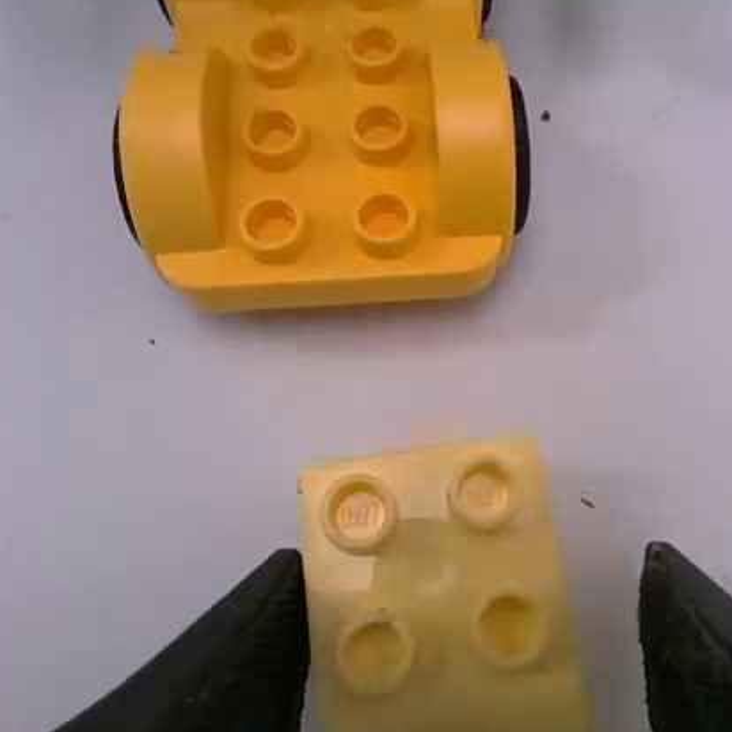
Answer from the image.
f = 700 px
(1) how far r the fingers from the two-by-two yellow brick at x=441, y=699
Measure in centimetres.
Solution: 1.6
